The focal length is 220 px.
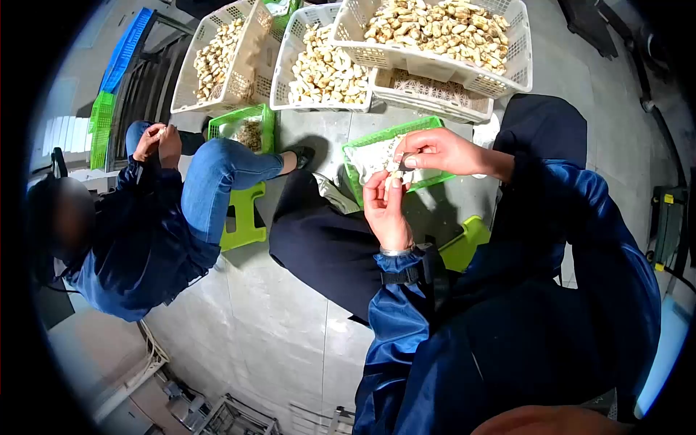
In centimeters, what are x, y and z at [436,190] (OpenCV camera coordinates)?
(26.2, -9.9, 77.5)

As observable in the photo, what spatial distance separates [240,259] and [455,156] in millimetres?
1042

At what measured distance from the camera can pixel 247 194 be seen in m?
0.785

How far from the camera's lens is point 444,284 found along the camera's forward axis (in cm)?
39.8

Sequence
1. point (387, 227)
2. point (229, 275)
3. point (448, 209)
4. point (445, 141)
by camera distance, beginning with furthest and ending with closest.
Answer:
point (229, 275)
point (448, 209)
point (387, 227)
point (445, 141)

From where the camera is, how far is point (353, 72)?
657 mm

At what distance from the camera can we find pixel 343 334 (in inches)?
36.40

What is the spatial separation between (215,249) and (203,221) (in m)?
0.172

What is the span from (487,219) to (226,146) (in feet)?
2.782

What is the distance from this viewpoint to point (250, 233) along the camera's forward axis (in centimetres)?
81.7

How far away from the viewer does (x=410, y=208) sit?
79.9cm

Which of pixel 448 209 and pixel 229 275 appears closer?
pixel 448 209

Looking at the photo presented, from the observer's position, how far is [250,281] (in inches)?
38.34

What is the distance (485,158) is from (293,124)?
78.0cm

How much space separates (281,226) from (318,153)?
0.531 meters

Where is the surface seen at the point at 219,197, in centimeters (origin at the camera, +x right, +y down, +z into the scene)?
(-33.3, -4.6, 43.5)

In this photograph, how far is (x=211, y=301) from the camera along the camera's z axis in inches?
40.61

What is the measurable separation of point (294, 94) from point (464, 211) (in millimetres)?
765

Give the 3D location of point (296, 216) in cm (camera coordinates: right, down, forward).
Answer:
(-11.1, -0.2, 35.4)

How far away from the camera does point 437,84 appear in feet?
2.114

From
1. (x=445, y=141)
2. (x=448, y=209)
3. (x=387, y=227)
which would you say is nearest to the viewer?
(x=445, y=141)

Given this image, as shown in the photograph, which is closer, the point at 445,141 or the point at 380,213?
the point at 445,141
